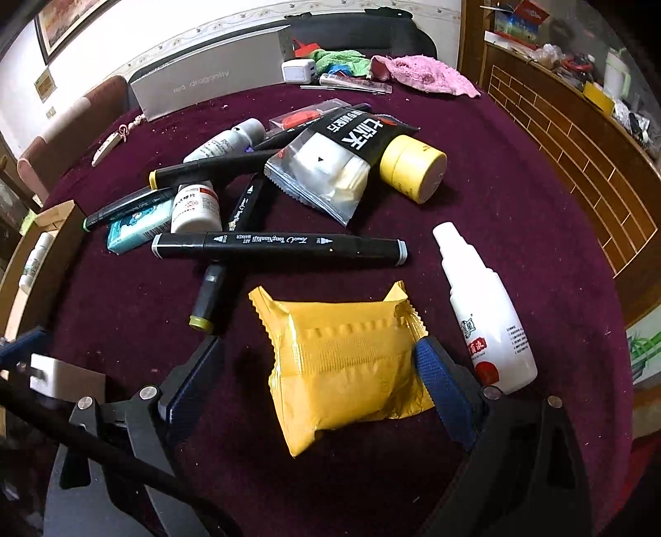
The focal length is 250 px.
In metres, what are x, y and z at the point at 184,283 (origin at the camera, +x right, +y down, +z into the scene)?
(-0.087, 0.007, 0.150)

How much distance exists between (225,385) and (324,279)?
7.8cm

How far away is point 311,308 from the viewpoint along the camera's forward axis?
9.5 centimetres

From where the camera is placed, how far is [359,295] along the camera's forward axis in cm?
13.4

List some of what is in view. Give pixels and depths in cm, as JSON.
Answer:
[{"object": "white spray bottle", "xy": [483, 314], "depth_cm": 9.6}, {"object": "black header", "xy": [343, 161], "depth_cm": 14.5}, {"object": "grey box", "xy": [207, 83], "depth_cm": 30.3}, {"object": "yellow foil packet", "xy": [347, 364], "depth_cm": 8.7}, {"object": "teal pack", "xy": [139, 227], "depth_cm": 16.5}, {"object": "long black marker", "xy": [277, 246], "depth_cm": 12.9}]

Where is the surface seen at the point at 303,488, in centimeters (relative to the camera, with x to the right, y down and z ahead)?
(-0.6, 9.8, 8.5)

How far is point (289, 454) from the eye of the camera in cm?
9.5

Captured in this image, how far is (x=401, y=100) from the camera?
0.26 meters

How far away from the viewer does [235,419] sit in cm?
10.6

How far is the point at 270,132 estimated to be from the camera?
22.7cm

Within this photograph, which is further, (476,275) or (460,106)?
(460,106)

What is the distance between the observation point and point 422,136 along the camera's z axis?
208mm

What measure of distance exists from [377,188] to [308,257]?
8.2 centimetres

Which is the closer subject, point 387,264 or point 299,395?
point 299,395

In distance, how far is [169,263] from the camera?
0.16m

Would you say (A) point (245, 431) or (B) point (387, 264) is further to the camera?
(B) point (387, 264)

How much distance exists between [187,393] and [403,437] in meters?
0.09

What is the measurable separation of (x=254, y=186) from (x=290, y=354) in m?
0.13
